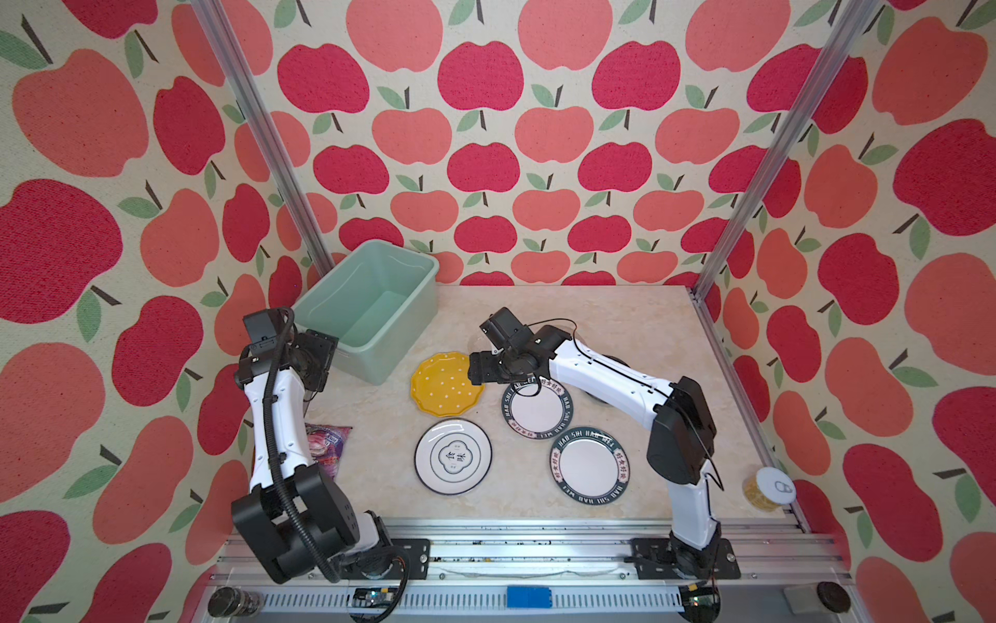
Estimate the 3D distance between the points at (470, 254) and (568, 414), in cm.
55.7
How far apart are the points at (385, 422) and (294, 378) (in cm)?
44.6
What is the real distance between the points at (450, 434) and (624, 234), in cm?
75.4
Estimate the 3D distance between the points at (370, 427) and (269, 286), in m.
0.417
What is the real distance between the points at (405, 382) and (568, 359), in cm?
55.9
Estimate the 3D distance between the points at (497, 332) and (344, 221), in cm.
66.6
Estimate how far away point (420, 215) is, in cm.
106.6
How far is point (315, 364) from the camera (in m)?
0.701
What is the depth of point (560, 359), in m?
0.595
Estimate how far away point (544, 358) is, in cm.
60.3
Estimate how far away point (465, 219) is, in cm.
108.6
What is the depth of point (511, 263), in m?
1.205
